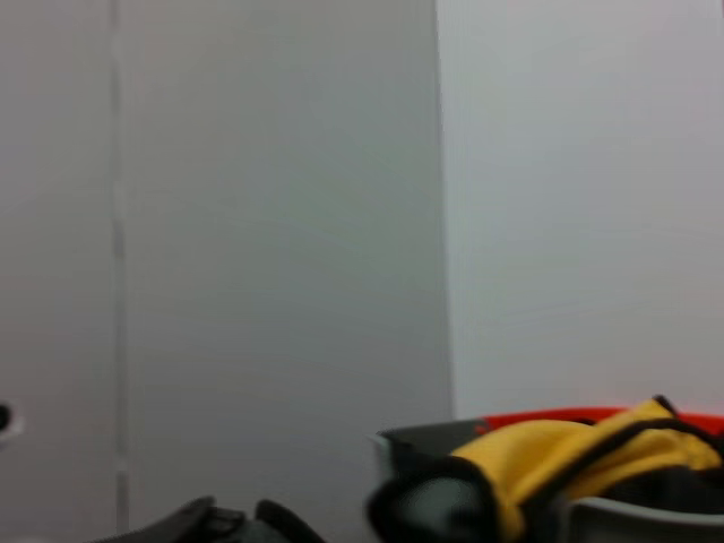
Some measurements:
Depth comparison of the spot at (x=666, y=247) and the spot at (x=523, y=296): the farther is the spot at (x=523, y=296).
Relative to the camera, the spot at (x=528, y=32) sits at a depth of 0.77m.
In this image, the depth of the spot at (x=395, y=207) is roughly 0.86m.
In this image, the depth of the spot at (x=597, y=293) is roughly 0.67m.
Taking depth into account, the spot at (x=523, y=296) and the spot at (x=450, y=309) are 0.13m apart.
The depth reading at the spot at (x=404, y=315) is 0.85m.
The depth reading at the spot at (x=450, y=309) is 0.87m.
